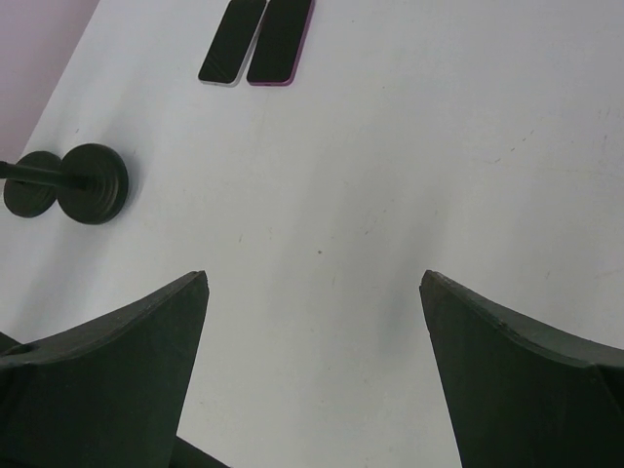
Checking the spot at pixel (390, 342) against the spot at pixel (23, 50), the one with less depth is the spot at pixel (390, 342).
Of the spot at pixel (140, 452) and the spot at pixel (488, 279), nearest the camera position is the spot at pixel (140, 452).
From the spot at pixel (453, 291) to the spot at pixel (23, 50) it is 0.84 m.
